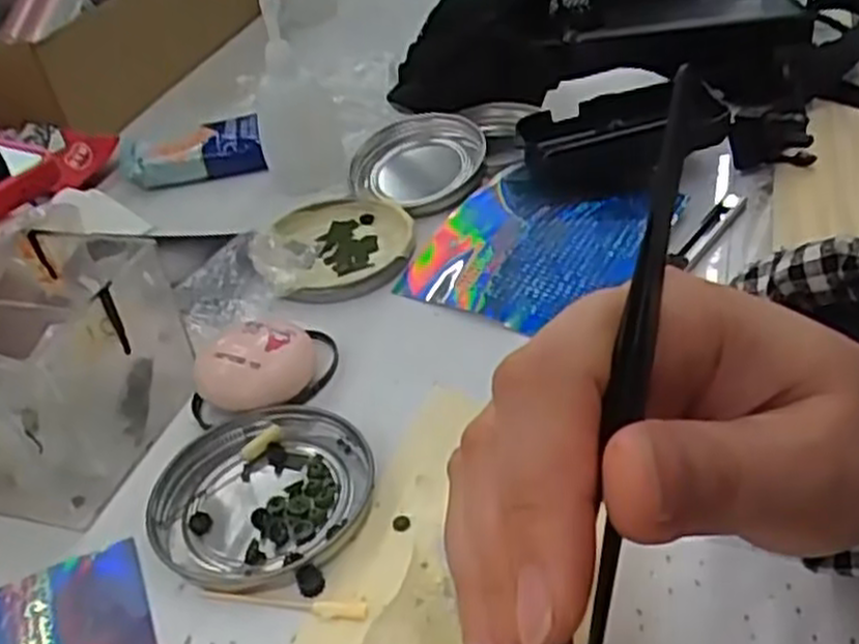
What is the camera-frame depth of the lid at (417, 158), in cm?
47.7
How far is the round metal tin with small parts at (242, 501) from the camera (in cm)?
30.7
